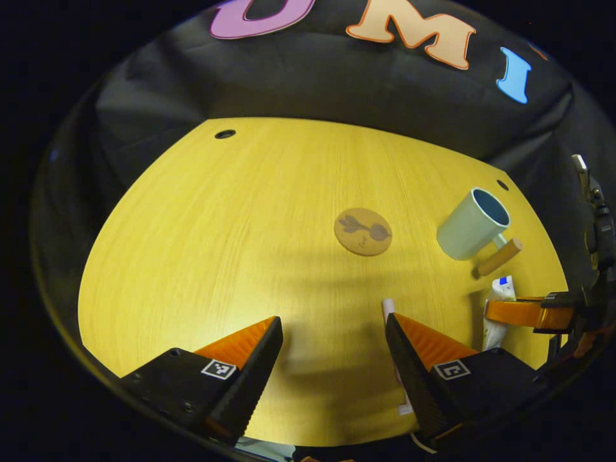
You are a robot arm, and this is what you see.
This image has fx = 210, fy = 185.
1. If I'm looking through this camera, how far away is pixel (479, 298)?
a. 209mm
b. 455mm
c. 141mm
d. 308mm
a
2. What is the distance between the camera and pixel (452, 199)?
a. 351mm
b. 649mm
c. 102mm
d. 189mm
a
3. which is deeper pixel (240, 343) or pixel (199, 366)
a. pixel (199, 366)
b. pixel (240, 343)
b
4. farther from camera: pixel (470, 109) or pixel (301, 325)?
a. pixel (470, 109)
b. pixel (301, 325)
a
